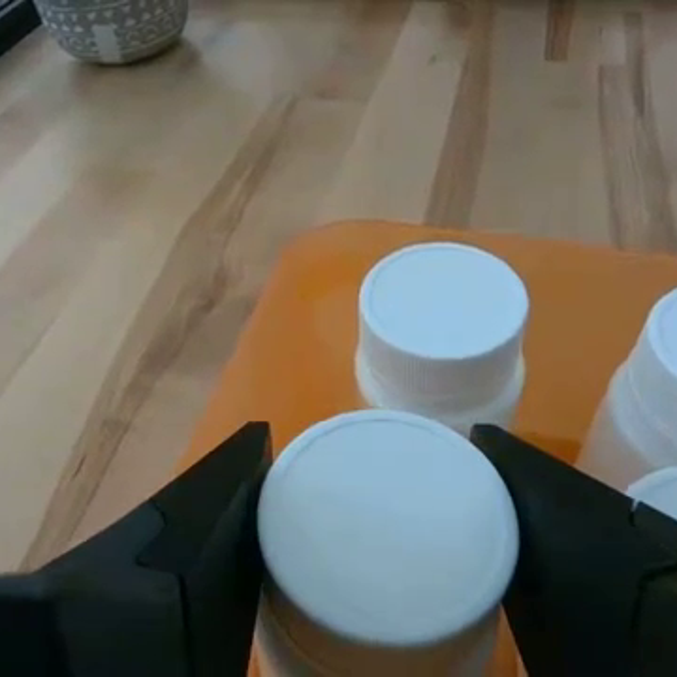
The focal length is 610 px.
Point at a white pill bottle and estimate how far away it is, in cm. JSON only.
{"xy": [390, 533], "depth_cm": 8.6}
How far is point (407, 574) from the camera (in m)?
0.082
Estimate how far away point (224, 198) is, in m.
0.306
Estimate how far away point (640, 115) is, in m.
0.320
